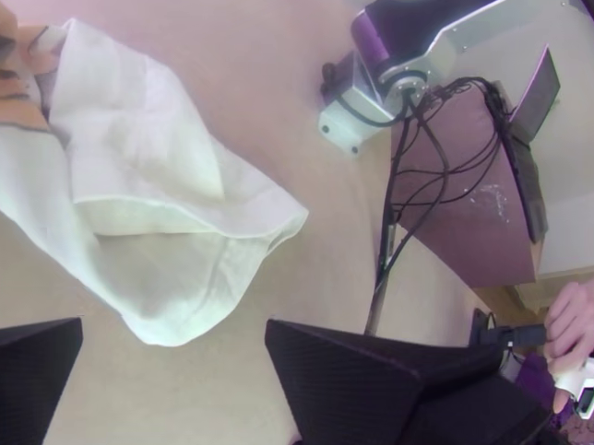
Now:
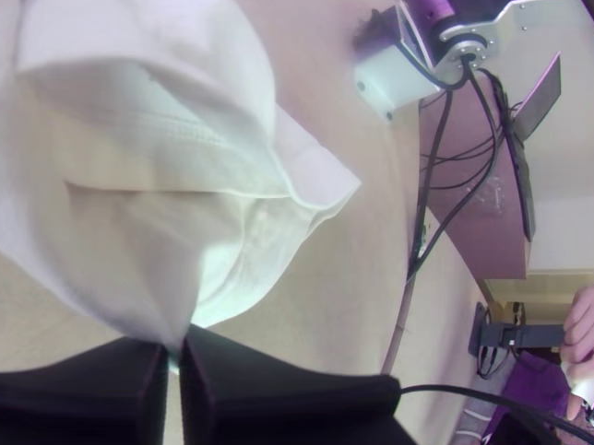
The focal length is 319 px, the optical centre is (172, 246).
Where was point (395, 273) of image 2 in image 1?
[361, 283]
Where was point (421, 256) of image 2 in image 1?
[386, 268]
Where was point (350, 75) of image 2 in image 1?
[315, 120]
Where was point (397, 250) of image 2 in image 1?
[362, 263]
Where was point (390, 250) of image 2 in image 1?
[355, 264]
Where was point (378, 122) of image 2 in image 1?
[343, 156]
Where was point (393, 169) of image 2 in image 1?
[358, 195]
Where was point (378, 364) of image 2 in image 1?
hidden
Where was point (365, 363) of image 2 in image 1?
hidden
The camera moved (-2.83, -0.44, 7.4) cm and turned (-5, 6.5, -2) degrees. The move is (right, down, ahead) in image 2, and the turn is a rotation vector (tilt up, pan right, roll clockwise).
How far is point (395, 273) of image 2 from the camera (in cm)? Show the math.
In image 1: (361, 283)
Lens distortion: too large to triangulate
Depth by eye ~ 20.1 cm
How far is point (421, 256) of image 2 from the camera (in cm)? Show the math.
In image 1: (386, 268)
Lens distortion: too large to triangulate
Depth by eye ~ 20.4 cm
